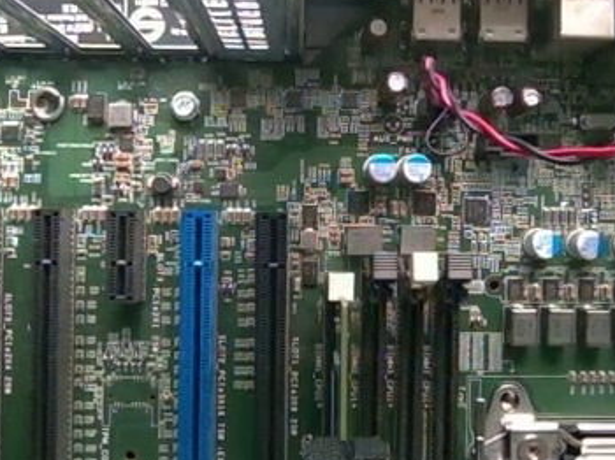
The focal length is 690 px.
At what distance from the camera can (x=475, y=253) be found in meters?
0.199

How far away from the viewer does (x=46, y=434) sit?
0.632 ft

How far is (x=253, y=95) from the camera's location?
19.7cm

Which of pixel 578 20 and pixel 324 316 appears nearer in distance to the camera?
pixel 578 20

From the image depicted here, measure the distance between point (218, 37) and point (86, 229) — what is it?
0.068m

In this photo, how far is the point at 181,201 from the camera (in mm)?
198

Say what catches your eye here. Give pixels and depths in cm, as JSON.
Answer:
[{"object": "green motherboard", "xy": [278, 292], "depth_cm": 19.2}]

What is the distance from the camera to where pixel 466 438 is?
200mm

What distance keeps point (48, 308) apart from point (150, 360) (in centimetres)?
3.2

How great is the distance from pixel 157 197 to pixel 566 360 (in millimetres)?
127

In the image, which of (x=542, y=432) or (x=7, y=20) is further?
(x=542, y=432)

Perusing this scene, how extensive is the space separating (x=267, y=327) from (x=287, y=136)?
0.054 meters

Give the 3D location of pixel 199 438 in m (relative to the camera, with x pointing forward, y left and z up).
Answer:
(0.192, 0.030, -0.057)

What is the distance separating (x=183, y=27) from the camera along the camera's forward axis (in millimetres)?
163

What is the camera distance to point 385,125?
0.197m

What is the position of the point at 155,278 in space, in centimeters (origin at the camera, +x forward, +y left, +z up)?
(19.9, 4.3, -1.4)

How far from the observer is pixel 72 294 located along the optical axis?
0.199 m
